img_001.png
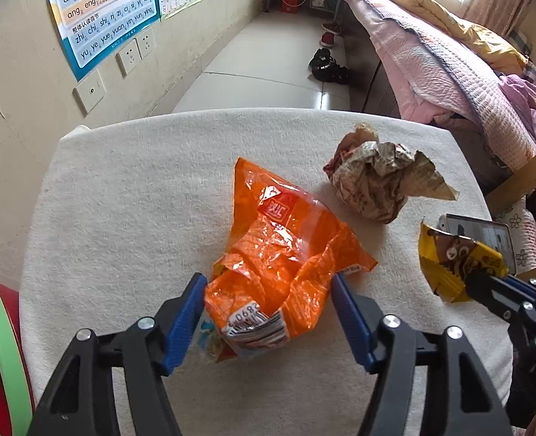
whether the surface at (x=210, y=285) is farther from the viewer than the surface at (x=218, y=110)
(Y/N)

N.

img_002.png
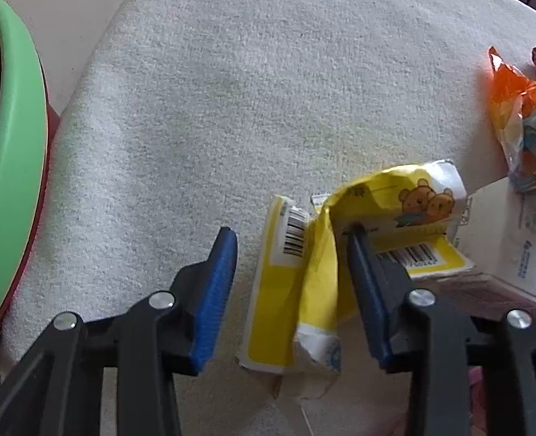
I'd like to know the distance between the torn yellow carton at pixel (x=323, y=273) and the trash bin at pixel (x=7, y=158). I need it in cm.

12.8

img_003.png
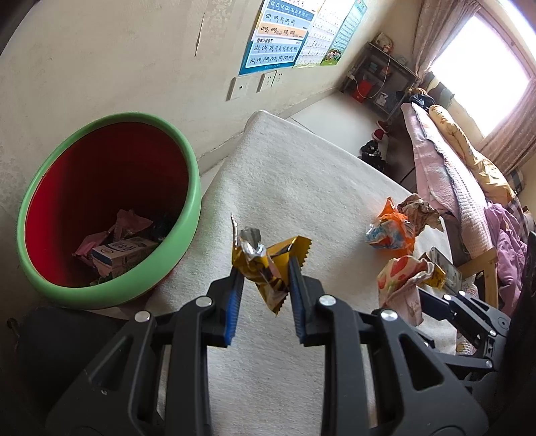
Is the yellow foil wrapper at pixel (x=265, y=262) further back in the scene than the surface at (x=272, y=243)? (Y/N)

N.

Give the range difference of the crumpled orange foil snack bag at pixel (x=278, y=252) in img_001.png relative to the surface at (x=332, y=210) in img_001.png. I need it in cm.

-6.2

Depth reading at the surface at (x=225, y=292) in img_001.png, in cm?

9.4

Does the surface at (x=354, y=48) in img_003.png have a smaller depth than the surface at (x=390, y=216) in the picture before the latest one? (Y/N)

N.

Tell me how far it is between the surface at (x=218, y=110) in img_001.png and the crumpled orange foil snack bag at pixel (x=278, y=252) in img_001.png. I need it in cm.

16.7

